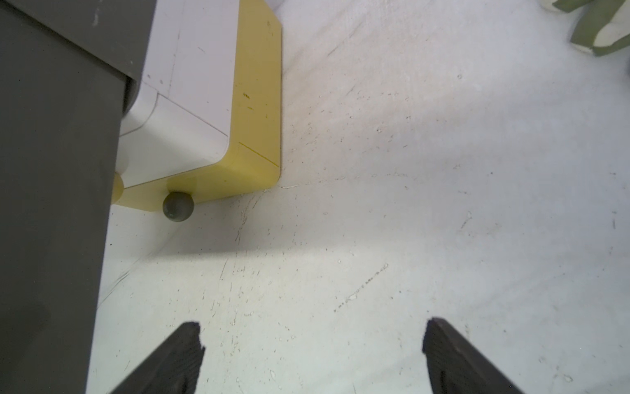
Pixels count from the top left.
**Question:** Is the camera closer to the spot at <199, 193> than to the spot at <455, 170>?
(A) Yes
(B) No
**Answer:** B

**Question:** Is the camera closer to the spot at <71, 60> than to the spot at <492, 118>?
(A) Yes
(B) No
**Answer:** A

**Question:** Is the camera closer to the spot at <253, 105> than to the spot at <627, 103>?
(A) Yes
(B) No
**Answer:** B

